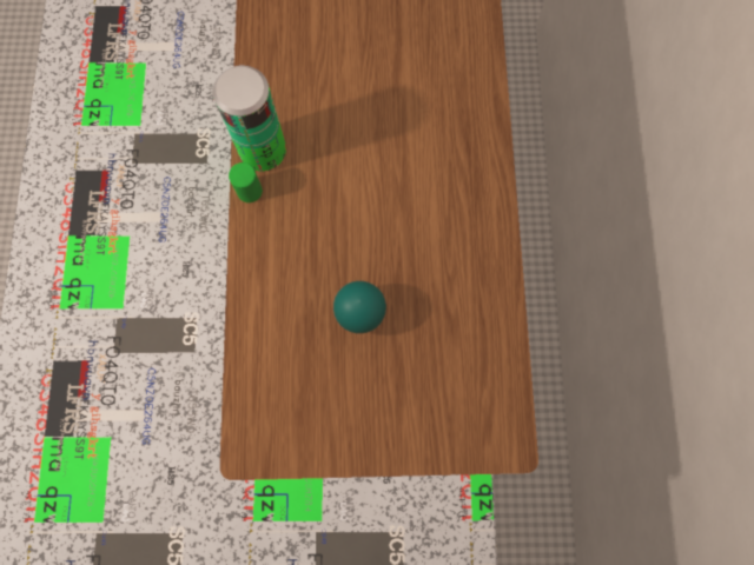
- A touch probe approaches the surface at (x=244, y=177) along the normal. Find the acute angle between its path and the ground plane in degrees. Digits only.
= 89
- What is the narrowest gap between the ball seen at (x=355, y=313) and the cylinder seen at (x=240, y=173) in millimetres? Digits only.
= 144
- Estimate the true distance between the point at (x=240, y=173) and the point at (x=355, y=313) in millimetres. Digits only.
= 194
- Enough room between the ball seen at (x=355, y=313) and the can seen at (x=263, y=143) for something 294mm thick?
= No
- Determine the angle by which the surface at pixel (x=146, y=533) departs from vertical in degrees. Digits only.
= 90
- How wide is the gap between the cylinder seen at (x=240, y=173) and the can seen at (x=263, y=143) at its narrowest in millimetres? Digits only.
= 9
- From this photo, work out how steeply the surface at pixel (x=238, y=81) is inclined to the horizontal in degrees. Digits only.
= 0
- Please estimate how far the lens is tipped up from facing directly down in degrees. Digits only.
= 15
